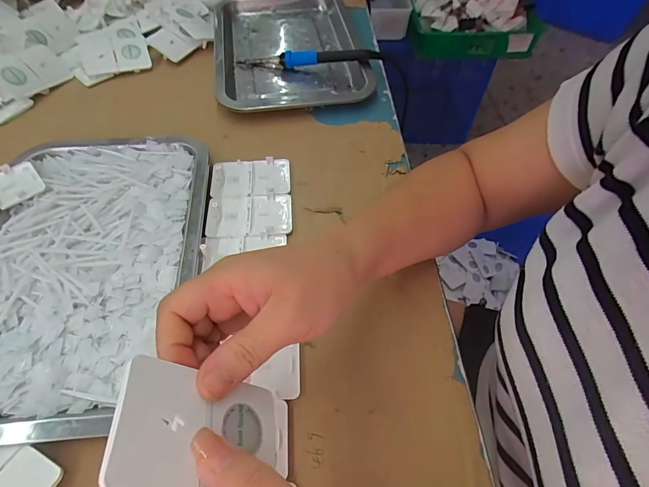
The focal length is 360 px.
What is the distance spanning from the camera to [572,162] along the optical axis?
248 millimetres

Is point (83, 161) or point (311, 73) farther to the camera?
point (311, 73)

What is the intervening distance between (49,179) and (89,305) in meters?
0.166

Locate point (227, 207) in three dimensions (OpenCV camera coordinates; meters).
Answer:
(-0.102, -0.038, 0.378)

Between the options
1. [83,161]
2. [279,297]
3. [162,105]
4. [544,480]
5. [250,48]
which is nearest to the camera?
[279,297]

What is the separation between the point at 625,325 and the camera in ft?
0.622

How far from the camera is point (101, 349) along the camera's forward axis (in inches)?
11.35

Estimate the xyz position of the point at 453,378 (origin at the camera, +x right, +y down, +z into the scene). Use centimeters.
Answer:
(10.3, 10.8, 29.0)

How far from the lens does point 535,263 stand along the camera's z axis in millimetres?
252

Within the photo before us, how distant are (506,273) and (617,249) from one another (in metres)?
0.947

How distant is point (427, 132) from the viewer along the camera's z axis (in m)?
1.601

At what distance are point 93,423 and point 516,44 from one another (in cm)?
150.1

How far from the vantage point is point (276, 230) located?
0.362 m

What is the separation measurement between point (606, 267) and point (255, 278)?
0.190m

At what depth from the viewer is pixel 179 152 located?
0.411 m

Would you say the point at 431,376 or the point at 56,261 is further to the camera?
the point at 56,261

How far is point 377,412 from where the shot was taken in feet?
0.898

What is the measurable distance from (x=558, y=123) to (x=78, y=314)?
40.1 cm

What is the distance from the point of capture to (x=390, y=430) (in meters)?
0.267

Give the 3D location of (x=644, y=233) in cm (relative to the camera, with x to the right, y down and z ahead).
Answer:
(16.5, -0.5, 18.9)

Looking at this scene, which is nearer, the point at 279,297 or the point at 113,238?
the point at 279,297

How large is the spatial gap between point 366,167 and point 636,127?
10.17 inches

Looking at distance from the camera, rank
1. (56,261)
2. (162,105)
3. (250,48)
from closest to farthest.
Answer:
(56,261), (162,105), (250,48)
